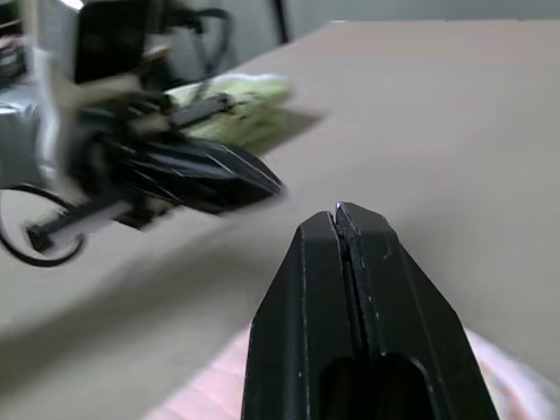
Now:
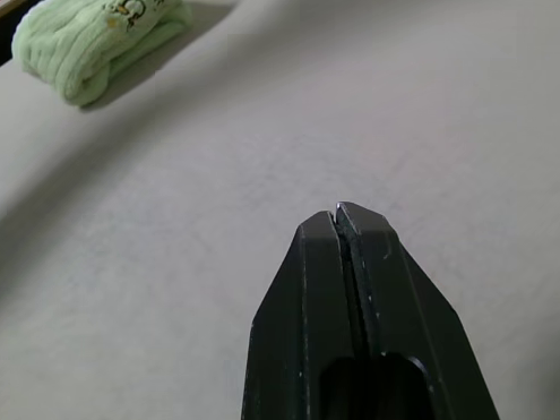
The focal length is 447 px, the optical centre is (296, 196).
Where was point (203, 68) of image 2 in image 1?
[293, 169]
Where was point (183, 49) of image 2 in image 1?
[274, 149]
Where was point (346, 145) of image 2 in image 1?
[430, 257]
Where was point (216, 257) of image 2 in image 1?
hidden
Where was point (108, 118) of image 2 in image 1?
hidden
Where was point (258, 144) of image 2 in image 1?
hidden
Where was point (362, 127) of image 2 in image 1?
[444, 244]
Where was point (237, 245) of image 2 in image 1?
hidden
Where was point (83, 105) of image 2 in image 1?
hidden
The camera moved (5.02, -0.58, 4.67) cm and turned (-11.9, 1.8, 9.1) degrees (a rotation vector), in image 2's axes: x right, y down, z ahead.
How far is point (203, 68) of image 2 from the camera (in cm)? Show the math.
Same point in image 1: (293, 169)
Lens distortion: small
With the camera's turn undone = (293, 169) rotated by (11.9, -1.8, -9.1) degrees = (267, 76)
Shift in x = 267 − 203 = 64 px
Pixels from centre = 267 − 296 = -29 px
Depth = (focal length × move right − pixels from centre × move ahead) ÷ shift = (447 × 5.02 − (-29) × 4.67) ÷ 64 = (2243.94 − (-135.43)) ÷ 64 = 2379.37 ÷ 64 = 37.2 cm
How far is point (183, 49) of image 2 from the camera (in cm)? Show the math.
Same point in image 1: (274, 149)
Lens distortion: small
With the camera's turn undone = (274, 149) rotated by (11.9, -1.8, -9.1) degrees = (244, 57)
Shift in x = 244 − 183 = 61 px
Pixels from centre = 244 − 296 = -52 px
Depth = (focal length × move right − pixels from centre × move ahead) ÷ shift = (447 × 5.02 − (-52) × 4.67) ÷ 61 = (2243.94 − (-242.84)) ÷ 61 = 2486.78 ÷ 61 = 40.8 cm
